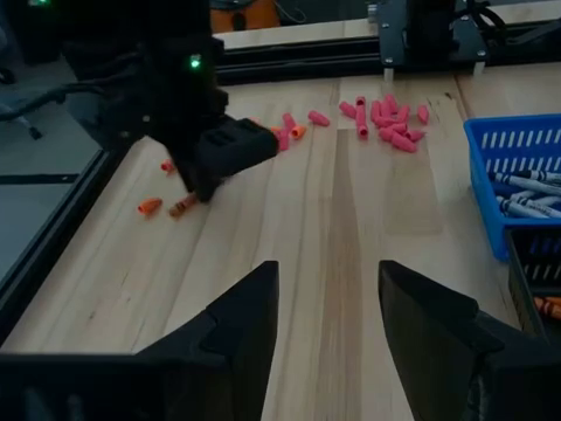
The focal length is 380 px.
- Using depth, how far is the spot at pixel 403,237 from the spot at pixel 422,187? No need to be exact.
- 6 cm
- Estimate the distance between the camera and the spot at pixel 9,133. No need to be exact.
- 235 cm
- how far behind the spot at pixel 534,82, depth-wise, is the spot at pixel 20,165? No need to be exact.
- 168 cm
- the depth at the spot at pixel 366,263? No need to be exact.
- 29 cm
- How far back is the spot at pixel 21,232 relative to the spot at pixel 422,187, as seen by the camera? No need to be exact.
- 136 cm
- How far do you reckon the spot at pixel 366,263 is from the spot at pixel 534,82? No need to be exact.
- 31 cm
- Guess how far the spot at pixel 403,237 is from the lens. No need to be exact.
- 30 cm
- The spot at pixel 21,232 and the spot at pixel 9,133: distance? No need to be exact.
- 100 cm
